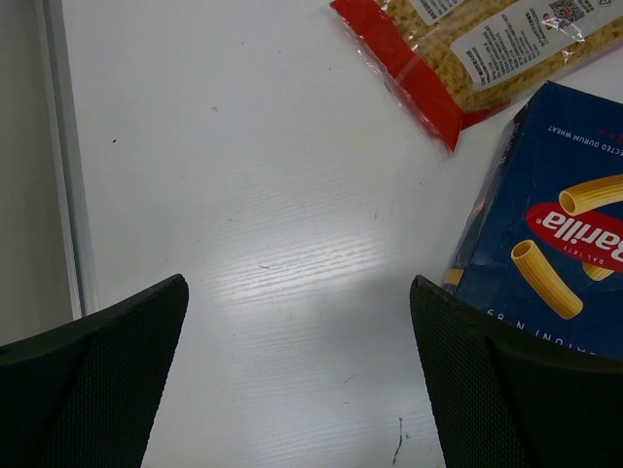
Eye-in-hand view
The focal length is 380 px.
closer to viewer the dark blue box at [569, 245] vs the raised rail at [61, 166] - the dark blue box
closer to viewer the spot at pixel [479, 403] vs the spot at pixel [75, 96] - the spot at pixel [479, 403]
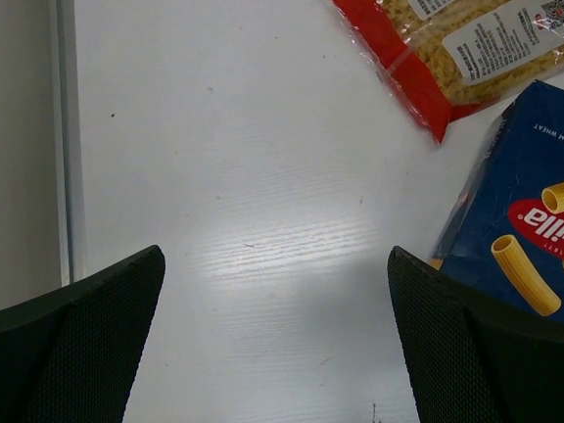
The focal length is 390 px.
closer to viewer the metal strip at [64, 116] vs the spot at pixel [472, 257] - the spot at pixel [472, 257]
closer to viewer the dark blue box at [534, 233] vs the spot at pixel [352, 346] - the dark blue box at [534, 233]
